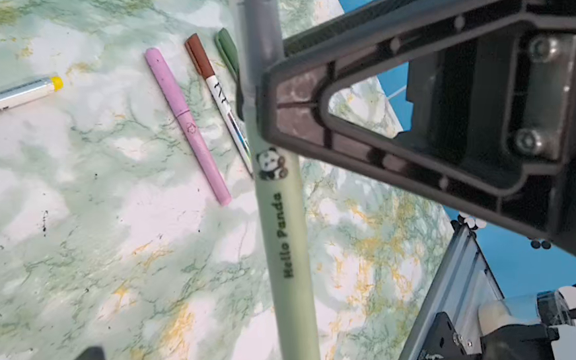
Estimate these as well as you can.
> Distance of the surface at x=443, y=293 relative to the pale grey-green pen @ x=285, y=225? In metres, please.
~0.572 m
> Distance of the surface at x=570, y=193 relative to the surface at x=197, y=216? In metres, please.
~0.288 m
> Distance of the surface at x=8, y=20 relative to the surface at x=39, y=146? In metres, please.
~0.085 m
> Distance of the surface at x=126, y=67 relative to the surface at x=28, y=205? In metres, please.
~0.130 m
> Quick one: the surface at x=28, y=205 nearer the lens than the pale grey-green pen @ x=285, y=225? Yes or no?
no
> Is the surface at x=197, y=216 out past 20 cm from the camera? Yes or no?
yes
